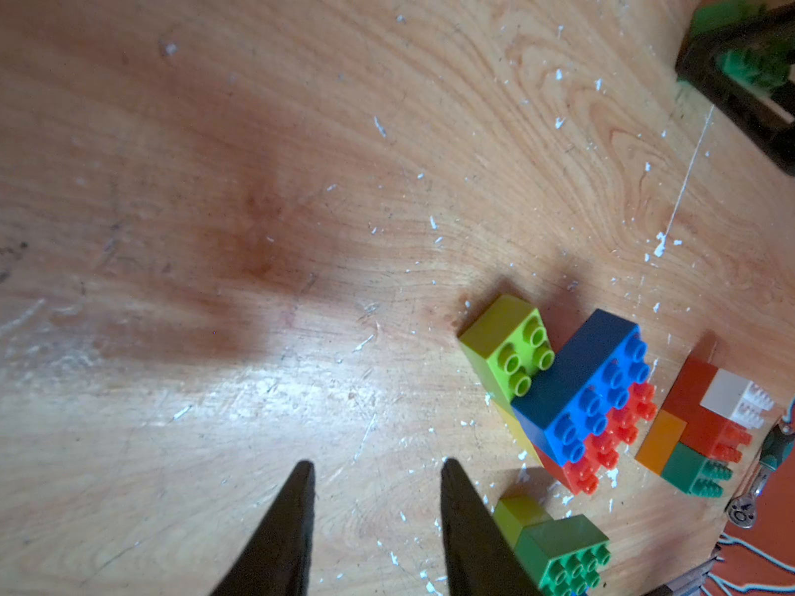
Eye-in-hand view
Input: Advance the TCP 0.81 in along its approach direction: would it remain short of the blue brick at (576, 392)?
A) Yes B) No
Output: A
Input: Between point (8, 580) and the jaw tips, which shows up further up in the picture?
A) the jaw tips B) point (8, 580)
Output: A
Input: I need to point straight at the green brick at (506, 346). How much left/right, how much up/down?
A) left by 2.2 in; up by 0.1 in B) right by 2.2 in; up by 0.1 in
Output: B
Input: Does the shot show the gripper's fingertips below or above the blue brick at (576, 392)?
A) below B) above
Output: A
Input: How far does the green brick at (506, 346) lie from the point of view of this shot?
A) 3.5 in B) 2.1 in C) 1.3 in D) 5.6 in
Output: D
